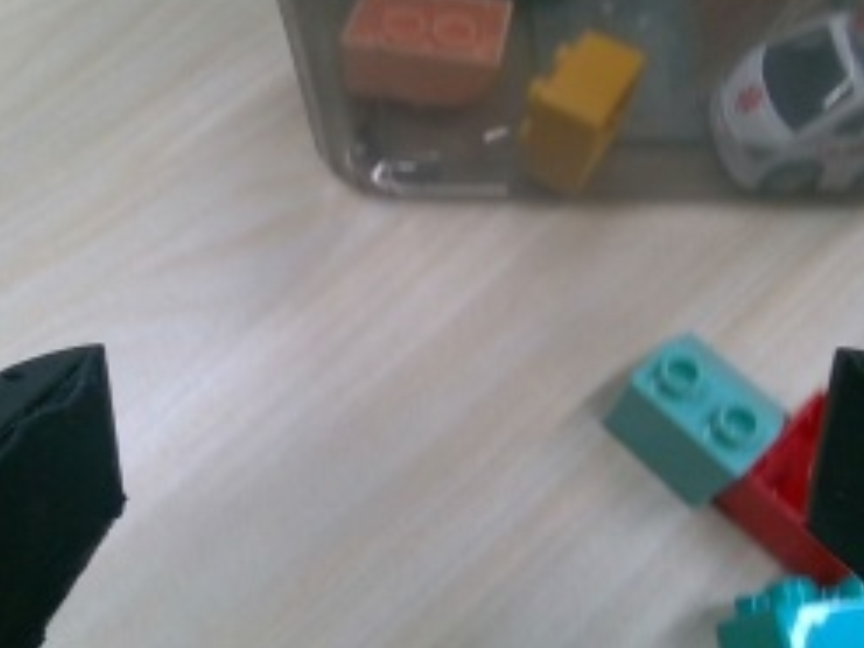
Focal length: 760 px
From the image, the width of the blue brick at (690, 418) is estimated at 3.2 centimetres.
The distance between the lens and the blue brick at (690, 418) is 17.3 centimetres.
